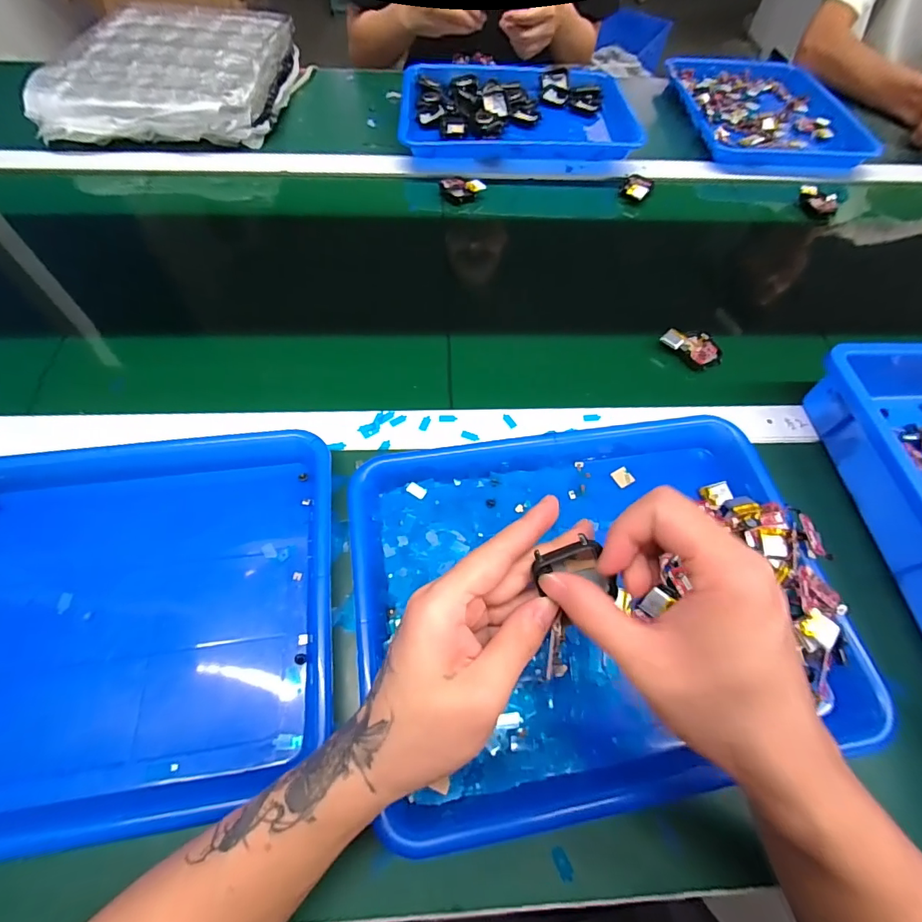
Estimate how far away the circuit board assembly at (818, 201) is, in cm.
61.5
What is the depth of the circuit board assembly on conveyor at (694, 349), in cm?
46.8
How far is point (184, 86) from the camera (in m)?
0.622
